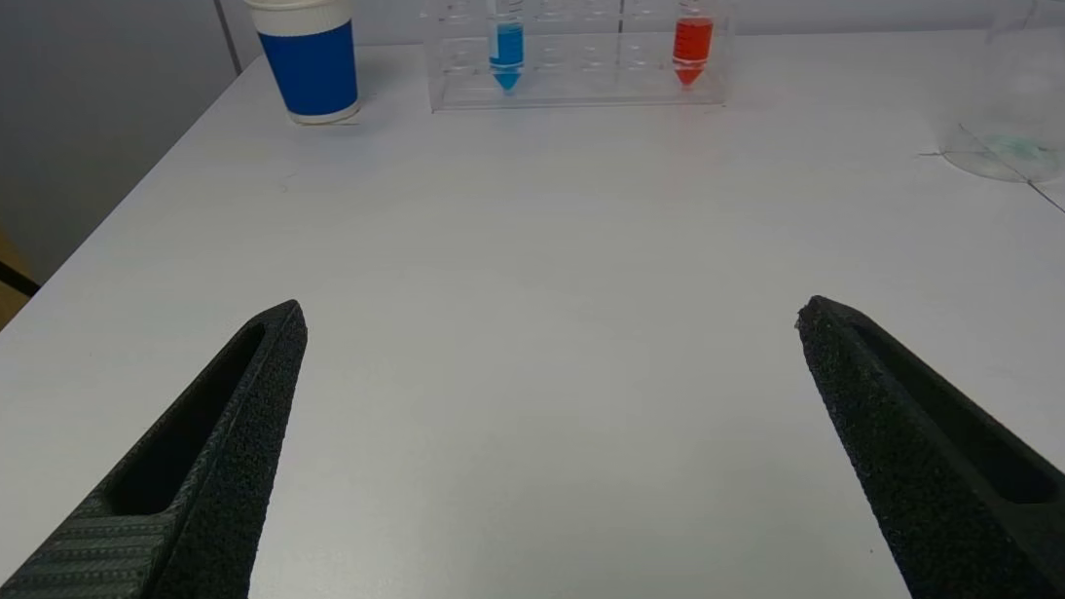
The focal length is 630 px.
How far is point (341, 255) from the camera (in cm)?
36.6
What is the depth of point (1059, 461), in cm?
24.5
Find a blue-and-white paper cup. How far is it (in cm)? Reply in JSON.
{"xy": [294, 37], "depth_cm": 45.1}
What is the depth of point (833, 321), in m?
0.110
